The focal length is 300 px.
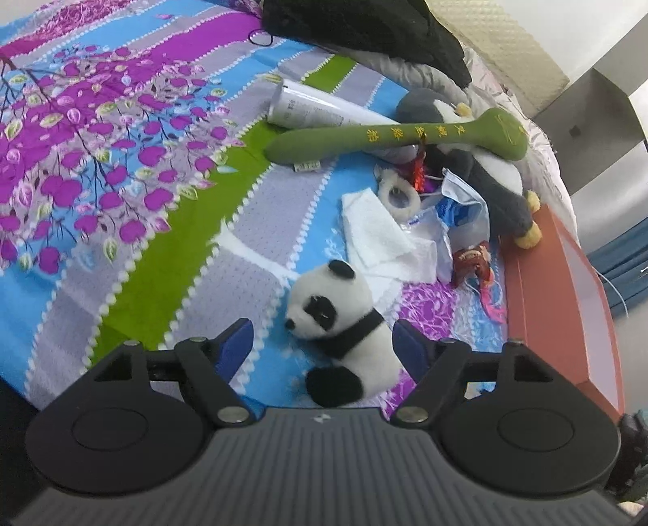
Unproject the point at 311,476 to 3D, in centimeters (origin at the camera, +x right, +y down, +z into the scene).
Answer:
(-0.2, 3.9, 4.3)

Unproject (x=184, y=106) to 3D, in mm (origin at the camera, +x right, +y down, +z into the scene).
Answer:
(-153, -163, 280)

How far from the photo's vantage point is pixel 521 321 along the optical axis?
0.37 meters

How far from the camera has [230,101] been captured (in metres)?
0.32

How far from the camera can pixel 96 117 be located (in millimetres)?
217

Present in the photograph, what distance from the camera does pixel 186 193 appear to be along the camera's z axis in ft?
0.74

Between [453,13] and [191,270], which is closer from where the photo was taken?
[191,270]

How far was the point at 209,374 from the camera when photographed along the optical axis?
7.5cm

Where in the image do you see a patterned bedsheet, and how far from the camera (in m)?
(122,170), 0.207 m

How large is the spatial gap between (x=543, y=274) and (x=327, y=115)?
389mm

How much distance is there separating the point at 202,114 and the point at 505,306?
0.49 meters

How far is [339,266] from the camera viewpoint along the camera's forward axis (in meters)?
0.20

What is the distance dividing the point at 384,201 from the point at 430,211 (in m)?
0.06

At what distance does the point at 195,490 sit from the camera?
3.6 cm

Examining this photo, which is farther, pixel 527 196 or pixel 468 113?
pixel 527 196

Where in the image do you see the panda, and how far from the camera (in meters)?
(340, 320), 0.195 meters

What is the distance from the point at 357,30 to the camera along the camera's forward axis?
47.5 cm

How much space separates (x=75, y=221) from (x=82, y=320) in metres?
0.07

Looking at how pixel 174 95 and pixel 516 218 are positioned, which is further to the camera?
pixel 516 218
